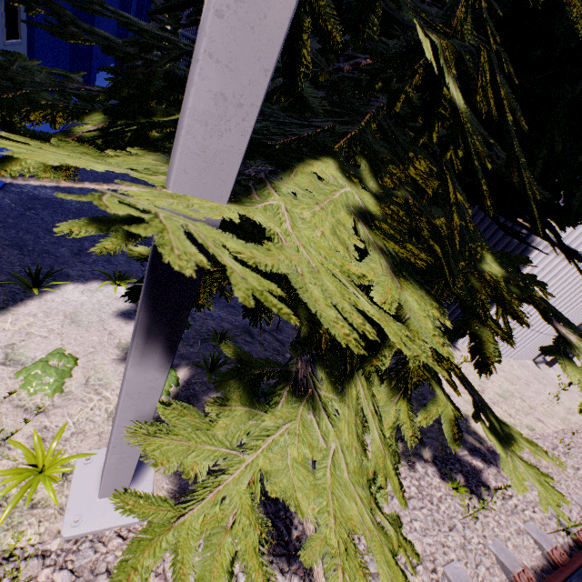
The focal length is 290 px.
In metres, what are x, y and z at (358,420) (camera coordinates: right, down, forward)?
(0.48, 0.93, 2.08)

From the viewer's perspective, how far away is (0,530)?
1.78m

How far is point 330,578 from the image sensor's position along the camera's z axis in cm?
125

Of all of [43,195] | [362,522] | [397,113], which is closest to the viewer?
[362,522]

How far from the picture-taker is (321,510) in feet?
4.80

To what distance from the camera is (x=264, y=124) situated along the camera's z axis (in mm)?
2256

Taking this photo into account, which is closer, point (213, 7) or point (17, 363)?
point (213, 7)

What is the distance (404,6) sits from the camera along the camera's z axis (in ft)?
5.57

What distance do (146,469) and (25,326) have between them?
6.08 feet

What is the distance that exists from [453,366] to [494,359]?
1.93 metres

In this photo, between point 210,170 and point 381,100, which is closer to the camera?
point 210,170

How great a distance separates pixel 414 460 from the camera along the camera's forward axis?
3.61 meters

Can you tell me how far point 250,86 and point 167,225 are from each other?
523 mm

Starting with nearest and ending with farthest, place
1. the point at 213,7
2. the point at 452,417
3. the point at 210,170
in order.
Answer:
the point at 213,7 → the point at 210,170 → the point at 452,417

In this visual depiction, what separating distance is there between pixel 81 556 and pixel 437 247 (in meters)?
3.09

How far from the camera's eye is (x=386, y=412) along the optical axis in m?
2.44

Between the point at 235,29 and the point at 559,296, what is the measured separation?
27.3ft

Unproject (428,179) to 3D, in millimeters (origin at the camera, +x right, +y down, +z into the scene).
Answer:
(1230, -994, 2598)

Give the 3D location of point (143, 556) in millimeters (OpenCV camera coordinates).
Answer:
(-517, 928, 1019)

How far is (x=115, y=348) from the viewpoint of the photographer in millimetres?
3033

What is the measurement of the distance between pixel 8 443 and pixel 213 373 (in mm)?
1661

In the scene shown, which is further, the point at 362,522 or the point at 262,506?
the point at 262,506

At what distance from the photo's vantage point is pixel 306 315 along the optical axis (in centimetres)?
224
